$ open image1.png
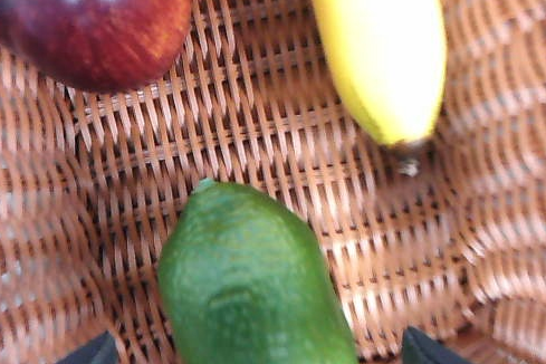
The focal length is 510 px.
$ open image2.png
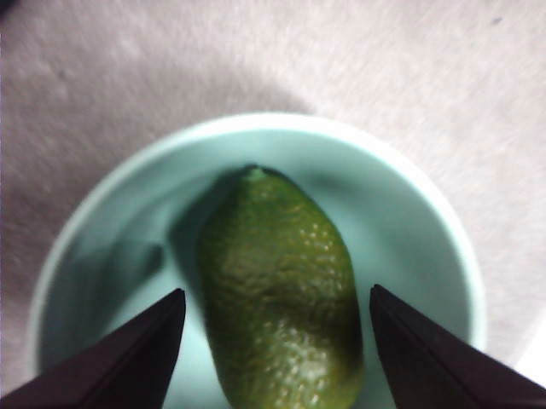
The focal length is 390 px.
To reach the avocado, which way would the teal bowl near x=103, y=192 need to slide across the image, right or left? Right
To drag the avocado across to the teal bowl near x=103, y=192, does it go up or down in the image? Up
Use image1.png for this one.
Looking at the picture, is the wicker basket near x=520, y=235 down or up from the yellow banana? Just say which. Down
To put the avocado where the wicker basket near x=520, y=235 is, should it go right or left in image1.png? Right
